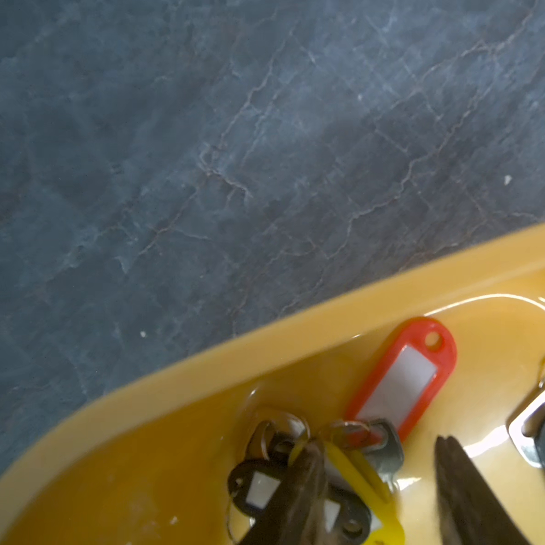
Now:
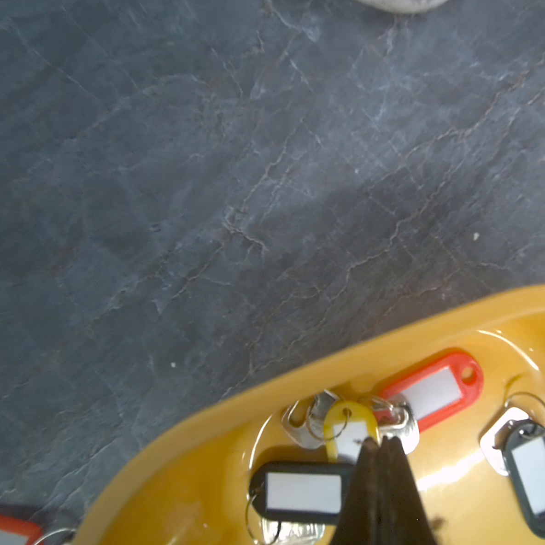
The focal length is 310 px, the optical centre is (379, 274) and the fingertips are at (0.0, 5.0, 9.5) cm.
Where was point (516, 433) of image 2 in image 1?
out of view
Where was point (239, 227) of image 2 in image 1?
[217, 168]
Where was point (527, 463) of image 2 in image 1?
out of view
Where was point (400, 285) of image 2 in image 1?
[413, 240]
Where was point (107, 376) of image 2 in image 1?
[66, 347]
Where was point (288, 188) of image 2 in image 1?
[275, 119]
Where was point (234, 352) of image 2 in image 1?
[214, 319]
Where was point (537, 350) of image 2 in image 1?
out of view
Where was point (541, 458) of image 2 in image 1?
out of view
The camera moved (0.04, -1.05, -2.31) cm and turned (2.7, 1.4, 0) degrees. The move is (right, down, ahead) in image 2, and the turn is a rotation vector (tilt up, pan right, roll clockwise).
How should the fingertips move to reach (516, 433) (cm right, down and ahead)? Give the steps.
In image 1: out of view, so can't triangulate
Estimated depth ≈ 12.8 cm
Right of the camera ≈ 5.7 cm
Down from the camera ≈ 6.2 cm
Offset = (right, down, depth) - fingertips = (5.7, 6.2, 12.8) - (0.0, 5.0, 9.5) = (5.7, 1.2, 3.3) cm
Between the fingers? no
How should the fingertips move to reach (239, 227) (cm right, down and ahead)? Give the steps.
In image 1: (217, 168)
Lens distortion: small
Without the rotation = (217, 168) rotated by (-2.7, -1.4, 0) degrees = (210, 183)
Parallax in y = 183 - 227 = -44 px
Pixels from centre = 183 - 274 = -91 px
Depth = (focal length × move down - pixels from centre × move ahead) / parallax = (310 × (-1.05) - (-91) × (-2.31)) / (-44) = (-325.5 - 210.21) / (-44) = -535.71 / (-44) = 12.2 cm
Right of the camera = (x - centre x) × depth / focal length = (239 - 379) × 12.2 / 310 = -5.5 cm
Down from the camera = (y - centre y) × depth / focal length = (227 - 274) × 12.2 / 310 = -1.8 cm
Offset = (right, down, depth) - fingertips = (-5.5, -1.8, 12.2) - (0.0, 5.0, 9.5) = (-5.5, -6.8, 2.7) cm
Between the fingers? no
